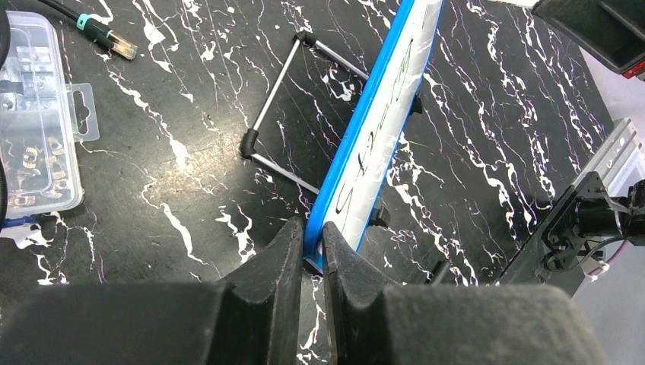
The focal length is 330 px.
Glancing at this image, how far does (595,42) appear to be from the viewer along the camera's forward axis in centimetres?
23.4

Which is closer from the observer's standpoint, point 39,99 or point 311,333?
point 39,99

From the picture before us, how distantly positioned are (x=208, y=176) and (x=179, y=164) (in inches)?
1.01

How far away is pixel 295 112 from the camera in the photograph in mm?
342

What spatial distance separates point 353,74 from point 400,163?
118 mm

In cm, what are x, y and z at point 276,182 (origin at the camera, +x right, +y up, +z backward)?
(-3.9, 0.3, -32.4)

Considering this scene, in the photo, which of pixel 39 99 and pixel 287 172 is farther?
pixel 287 172

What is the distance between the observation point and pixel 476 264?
432 millimetres

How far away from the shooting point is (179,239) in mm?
280

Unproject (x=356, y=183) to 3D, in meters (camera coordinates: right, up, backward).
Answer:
(0.022, 0.001, -0.180)

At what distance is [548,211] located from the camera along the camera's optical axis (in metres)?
0.52

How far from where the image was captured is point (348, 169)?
0.486 ft

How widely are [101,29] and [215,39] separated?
9.4 cm

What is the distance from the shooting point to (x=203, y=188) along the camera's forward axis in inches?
11.57

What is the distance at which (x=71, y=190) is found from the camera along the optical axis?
0.725 feet

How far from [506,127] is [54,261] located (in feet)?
1.85

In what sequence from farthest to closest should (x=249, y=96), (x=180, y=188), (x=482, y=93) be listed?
(x=482, y=93) → (x=249, y=96) → (x=180, y=188)
